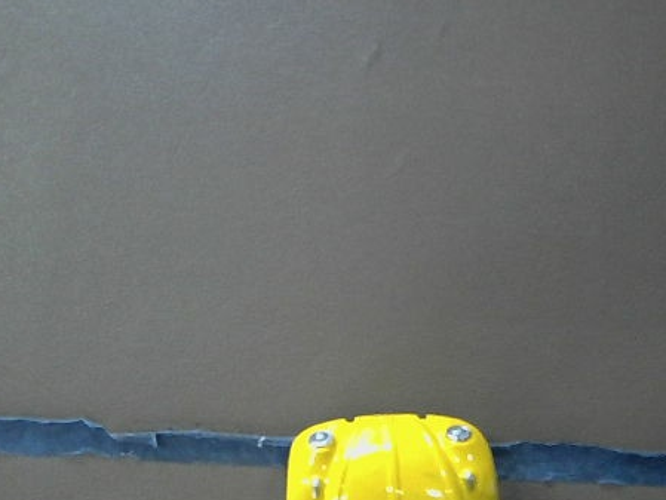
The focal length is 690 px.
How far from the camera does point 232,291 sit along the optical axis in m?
0.18

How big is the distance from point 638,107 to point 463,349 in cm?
8.4

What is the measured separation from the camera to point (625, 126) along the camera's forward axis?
18.8cm

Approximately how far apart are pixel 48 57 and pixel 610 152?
0.512 feet

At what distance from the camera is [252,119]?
0.19m

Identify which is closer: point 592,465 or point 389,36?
point 592,465

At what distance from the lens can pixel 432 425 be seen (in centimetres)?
16.0

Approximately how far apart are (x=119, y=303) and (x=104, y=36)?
7.5 centimetres

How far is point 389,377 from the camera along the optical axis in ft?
0.57

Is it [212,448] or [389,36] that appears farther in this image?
[389,36]

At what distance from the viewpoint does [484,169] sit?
18.6cm

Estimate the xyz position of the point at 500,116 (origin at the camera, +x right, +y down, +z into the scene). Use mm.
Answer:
(46, -37, 189)

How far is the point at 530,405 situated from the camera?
172mm

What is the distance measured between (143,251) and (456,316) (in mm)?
83

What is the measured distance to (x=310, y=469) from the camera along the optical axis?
5.98 inches

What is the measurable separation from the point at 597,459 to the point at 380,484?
0.06 meters

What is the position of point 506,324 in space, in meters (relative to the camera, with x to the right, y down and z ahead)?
(0.045, 0.019, 0.177)

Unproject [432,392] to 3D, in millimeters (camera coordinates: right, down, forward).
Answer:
(25, 36, 174)

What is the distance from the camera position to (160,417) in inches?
6.83

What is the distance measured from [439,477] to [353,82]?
10.7cm
